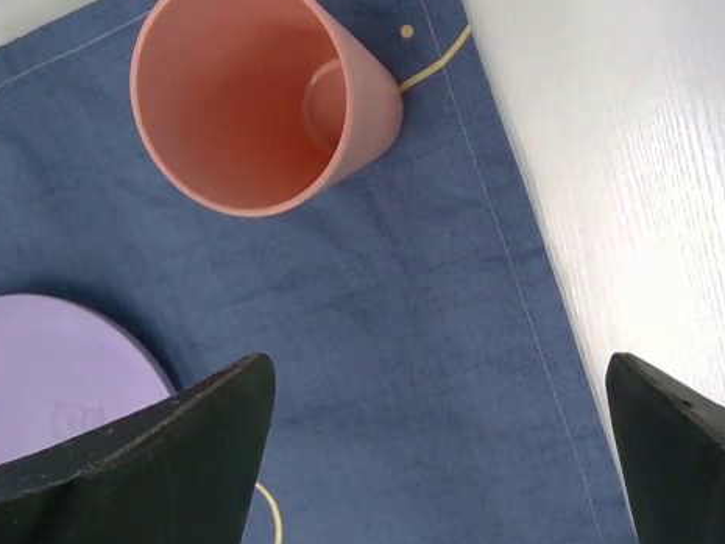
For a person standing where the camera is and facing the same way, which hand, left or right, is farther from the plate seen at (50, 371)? right
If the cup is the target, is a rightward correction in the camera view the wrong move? yes
